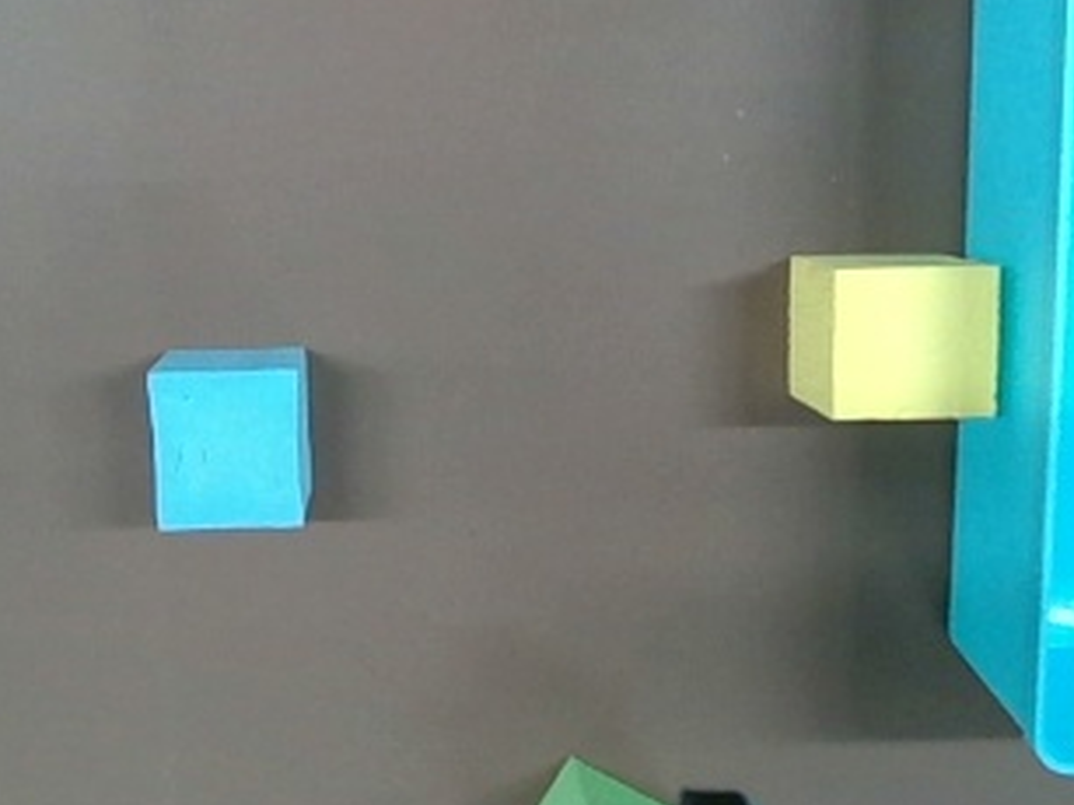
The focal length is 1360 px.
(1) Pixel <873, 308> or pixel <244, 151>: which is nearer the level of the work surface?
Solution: Pixel <244, 151>.
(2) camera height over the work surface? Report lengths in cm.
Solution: 57.3 cm.
